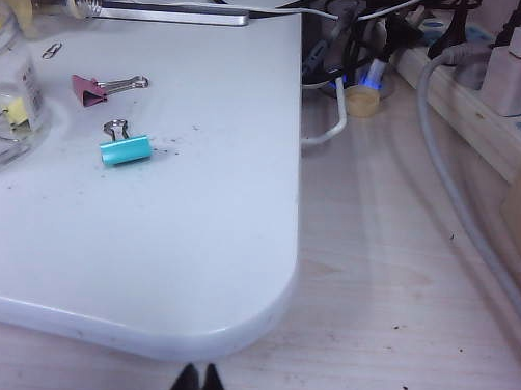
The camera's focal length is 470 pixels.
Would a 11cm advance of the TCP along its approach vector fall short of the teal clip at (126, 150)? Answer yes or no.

Yes.

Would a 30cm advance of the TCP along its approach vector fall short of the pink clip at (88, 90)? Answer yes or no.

No.

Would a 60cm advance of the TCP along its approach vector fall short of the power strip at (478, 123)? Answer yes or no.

No.

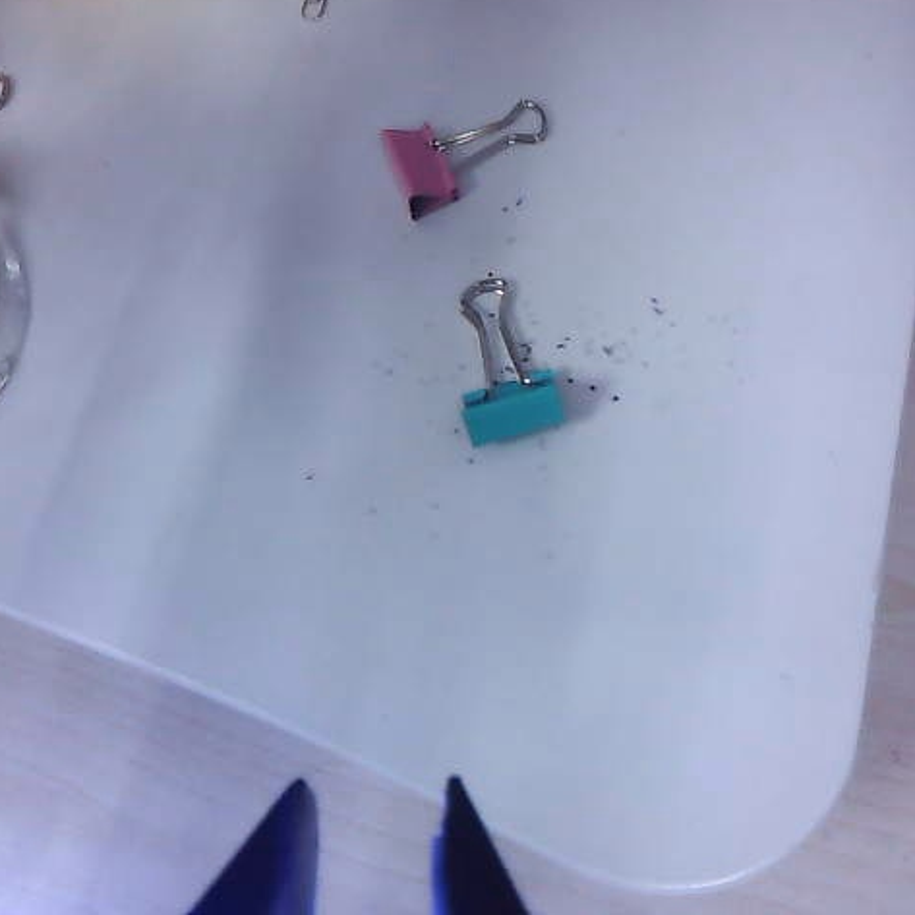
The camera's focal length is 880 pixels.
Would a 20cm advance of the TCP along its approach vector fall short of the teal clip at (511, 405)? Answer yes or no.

No.

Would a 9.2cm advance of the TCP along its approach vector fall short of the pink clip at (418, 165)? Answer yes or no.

Yes.

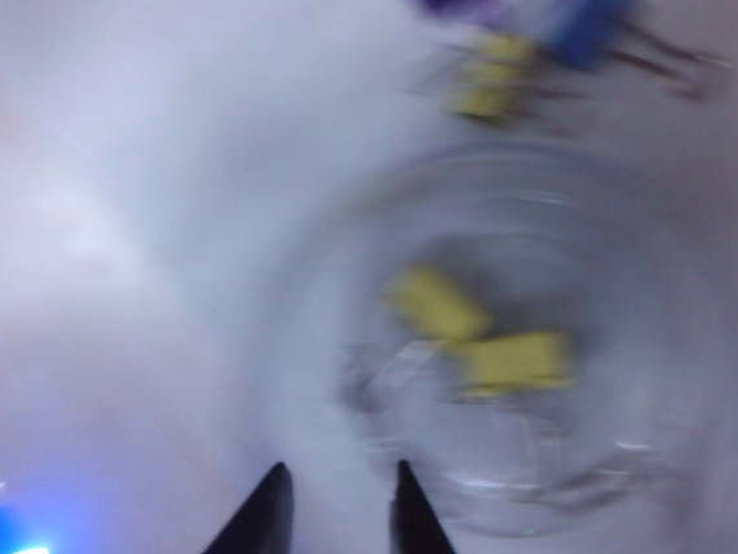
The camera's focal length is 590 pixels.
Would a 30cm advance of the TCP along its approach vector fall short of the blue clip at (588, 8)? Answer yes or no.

No.

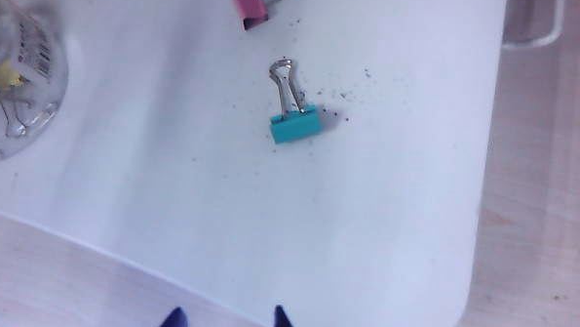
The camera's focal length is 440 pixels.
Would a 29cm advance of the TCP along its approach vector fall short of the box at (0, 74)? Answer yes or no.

No.

